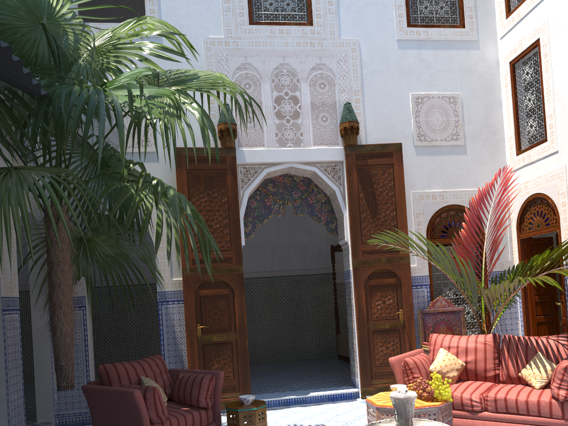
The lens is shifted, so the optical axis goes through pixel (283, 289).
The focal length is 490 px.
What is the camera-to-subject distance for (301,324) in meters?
7.58

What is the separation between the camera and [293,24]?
4.85 meters

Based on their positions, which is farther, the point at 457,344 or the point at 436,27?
the point at 436,27

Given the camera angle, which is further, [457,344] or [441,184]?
[441,184]

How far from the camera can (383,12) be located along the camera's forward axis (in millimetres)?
4988

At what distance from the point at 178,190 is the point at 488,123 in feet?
10.8

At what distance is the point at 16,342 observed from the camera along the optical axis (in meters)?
3.64

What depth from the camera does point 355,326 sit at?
4.83 metres

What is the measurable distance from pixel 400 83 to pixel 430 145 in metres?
0.70

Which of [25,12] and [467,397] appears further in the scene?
[467,397]

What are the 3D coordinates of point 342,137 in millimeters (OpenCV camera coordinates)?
(586, -1527, 4865)

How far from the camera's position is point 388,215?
4.82m

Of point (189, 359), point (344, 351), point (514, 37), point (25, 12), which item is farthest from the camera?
point (344, 351)

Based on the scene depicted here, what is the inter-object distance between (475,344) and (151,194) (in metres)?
2.73

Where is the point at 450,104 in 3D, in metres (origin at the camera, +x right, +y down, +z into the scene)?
(1.73, -1.93, 5.06)

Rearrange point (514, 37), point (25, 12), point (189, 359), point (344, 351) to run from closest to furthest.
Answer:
1. point (25, 12)
2. point (189, 359)
3. point (514, 37)
4. point (344, 351)

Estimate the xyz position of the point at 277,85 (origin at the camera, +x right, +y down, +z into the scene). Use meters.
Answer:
(-0.07, -2.02, 4.80)

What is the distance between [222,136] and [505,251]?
3133 millimetres

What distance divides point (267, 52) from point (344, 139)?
3.75 feet

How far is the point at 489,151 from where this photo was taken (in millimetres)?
5109

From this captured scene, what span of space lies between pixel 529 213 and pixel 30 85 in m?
4.45

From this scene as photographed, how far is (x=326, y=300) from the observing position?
7.64 m

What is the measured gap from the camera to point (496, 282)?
4.25m
